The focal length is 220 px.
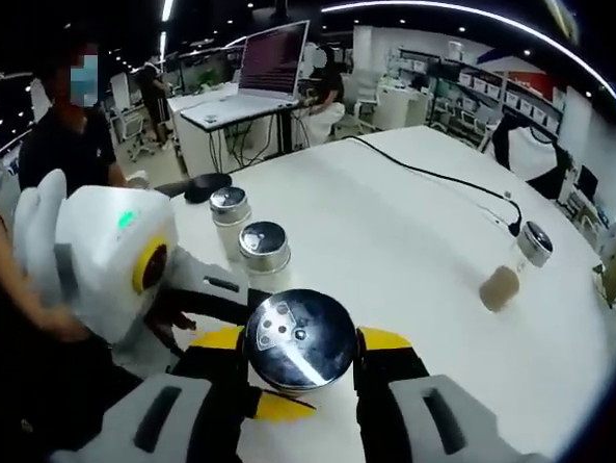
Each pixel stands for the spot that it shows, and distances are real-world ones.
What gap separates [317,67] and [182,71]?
302.2cm

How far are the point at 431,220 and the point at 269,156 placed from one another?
6.184 feet

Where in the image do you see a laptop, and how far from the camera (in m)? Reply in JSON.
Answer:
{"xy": [272, 60], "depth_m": 0.499}

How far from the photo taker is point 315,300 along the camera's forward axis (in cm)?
11.2

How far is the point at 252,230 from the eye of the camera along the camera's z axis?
19.4cm

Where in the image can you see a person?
[70,138]

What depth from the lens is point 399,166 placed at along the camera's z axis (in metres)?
0.505

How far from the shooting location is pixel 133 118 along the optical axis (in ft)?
7.007

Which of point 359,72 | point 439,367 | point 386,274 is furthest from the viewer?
point 359,72

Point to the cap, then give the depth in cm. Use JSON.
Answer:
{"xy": [301, 338], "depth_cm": 9.8}

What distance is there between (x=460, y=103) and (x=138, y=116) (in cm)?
593.9

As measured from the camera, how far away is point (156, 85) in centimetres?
209.4

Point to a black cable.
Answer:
(438, 175)

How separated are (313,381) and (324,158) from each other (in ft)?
1.636

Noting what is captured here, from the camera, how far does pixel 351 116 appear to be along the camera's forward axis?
6.940ft

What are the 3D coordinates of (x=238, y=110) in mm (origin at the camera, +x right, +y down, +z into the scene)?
(-175, -307, 475)

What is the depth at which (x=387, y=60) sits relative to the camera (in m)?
3.956

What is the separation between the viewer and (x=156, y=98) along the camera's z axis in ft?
7.251

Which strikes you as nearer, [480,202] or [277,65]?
[480,202]

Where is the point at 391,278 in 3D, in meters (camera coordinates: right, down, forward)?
(0.107, 0.060, 0.263)

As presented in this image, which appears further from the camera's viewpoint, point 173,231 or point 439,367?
point 439,367
